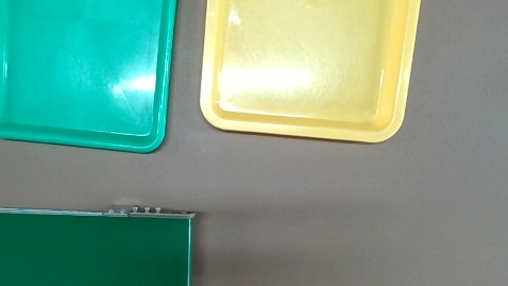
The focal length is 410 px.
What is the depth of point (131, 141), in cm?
55.6
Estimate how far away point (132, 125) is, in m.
0.568
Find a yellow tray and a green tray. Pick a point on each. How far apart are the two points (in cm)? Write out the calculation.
Yellow tray: at (309, 32), depth ≈ 54.3 cm
Green tray: at (81, 2), depth ≈ 54.8 cm
Difference across the image ≈ 30.8 cm
Depth difference = 54.8 − 54.3 = 0.5 cm
Distance = √(difference across the image² + depth difference²) = √(30.8² + 0.5²) = 30.8 cm
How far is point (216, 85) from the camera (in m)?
0.552
